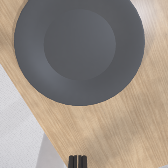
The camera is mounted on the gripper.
the plate at <79, 48> depth estimate (cm): 40.2
3D dist the spot at <31, 153> to the spot at <159, 132> (cm): 141.7
farther from viewpoint the spot at <159, 132> vs the spot at <87, 39>: spot at <159, 132>
the spot at <76, 7> z distance from camera (cm): 37.1
camera range to the spot at <71, 61> (cm): 41.2
lens-to-spot at <31, 153> distance (cm): 169.4
camera-to-spot at <62, 80> distance (cm): 42.6
